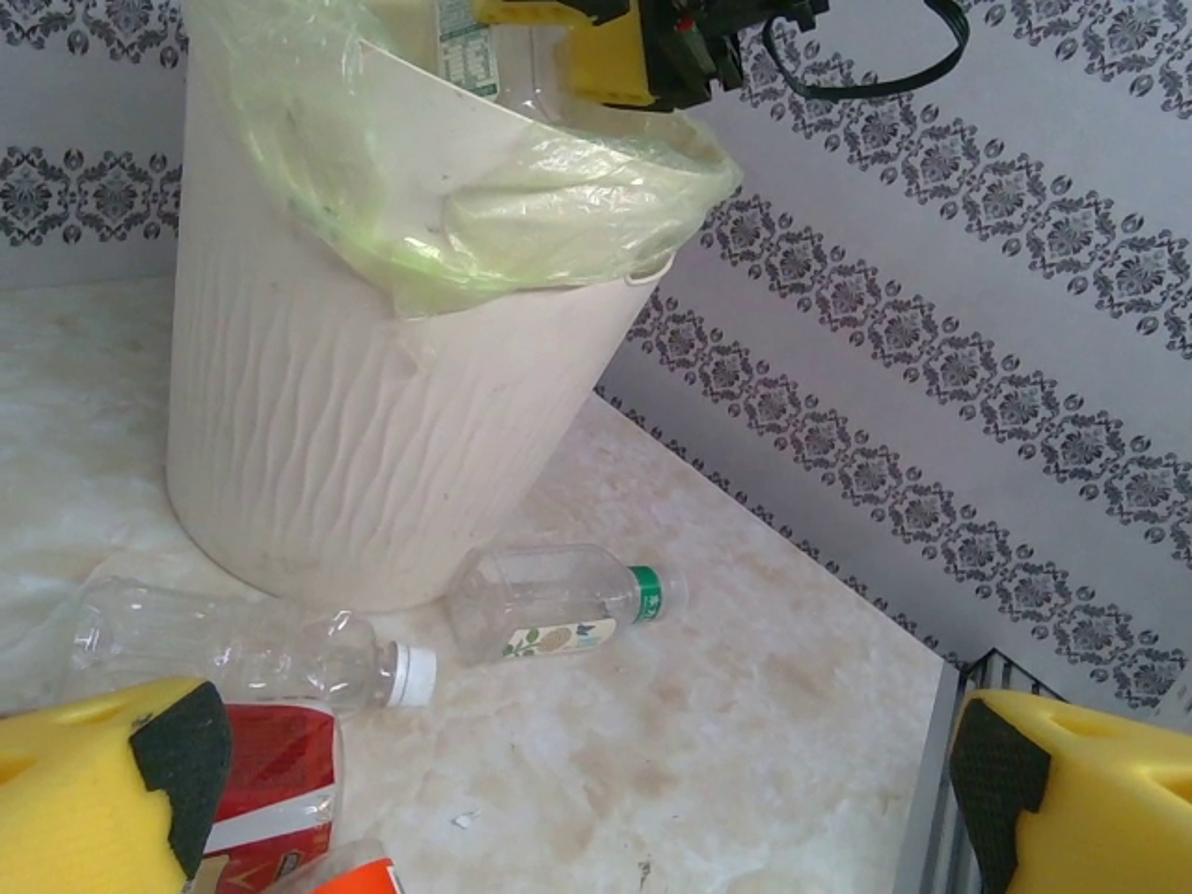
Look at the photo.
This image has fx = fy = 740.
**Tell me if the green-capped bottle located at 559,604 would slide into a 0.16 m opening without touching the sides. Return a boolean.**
true

